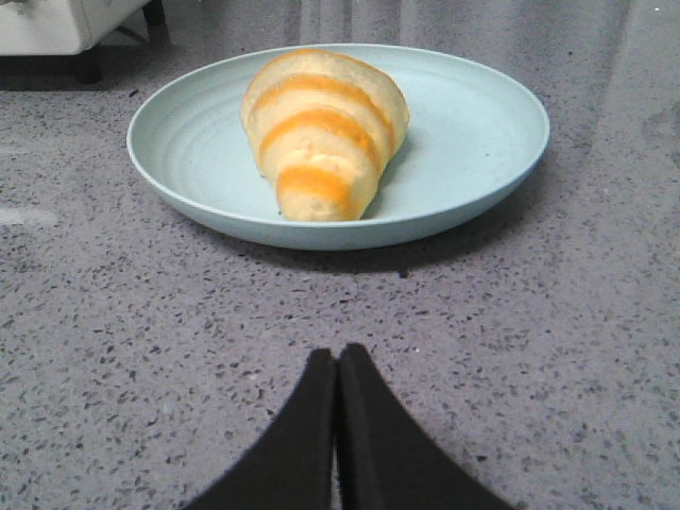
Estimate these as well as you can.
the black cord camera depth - not in the image
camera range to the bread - 219 millimetres
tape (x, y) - not in frame
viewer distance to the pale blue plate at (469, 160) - 267 millimetres
